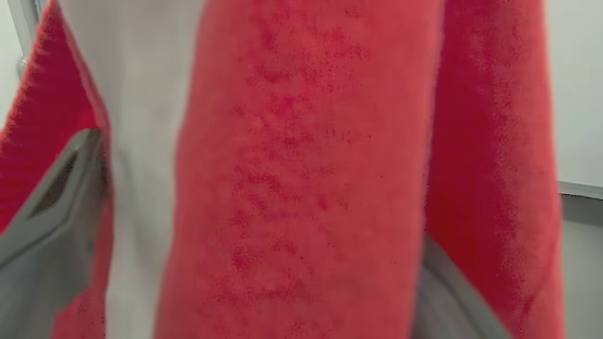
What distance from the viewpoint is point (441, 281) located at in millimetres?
83

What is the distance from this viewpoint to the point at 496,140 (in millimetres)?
95

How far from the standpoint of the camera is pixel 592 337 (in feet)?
2.355

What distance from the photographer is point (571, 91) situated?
760 mm

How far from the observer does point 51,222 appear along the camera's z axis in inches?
3.21

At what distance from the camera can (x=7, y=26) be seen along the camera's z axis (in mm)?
775

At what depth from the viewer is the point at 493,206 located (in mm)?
100

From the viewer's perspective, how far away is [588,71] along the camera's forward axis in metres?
0.740
